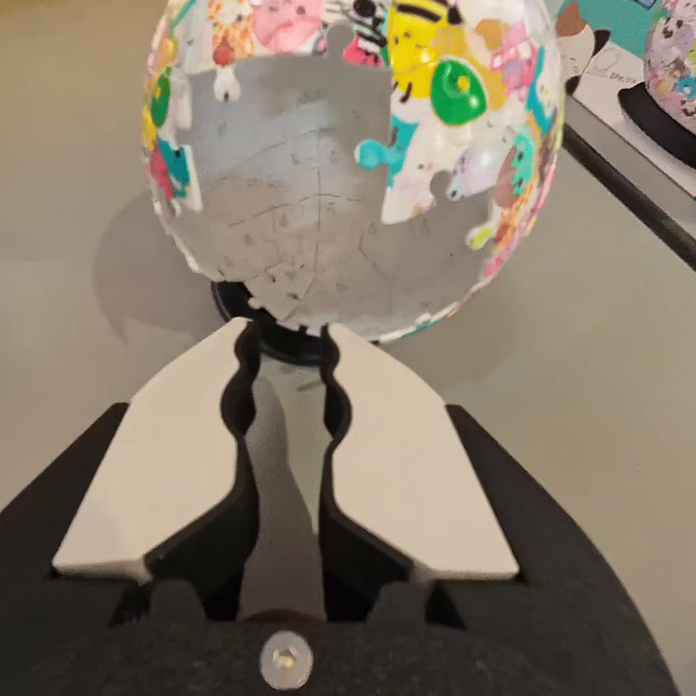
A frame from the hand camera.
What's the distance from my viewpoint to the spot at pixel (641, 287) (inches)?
Roughly 10.5 in from the viewpoint.
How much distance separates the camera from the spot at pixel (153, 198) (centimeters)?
About 12.5 cm from the camera.
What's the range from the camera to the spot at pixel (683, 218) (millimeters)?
306 mm or so.
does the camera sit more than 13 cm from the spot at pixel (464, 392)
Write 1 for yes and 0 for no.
1
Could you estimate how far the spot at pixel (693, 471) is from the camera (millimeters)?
Somewhere near 217 mm.
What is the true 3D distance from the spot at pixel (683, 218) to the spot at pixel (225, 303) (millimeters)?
That's roughly 295 mm.
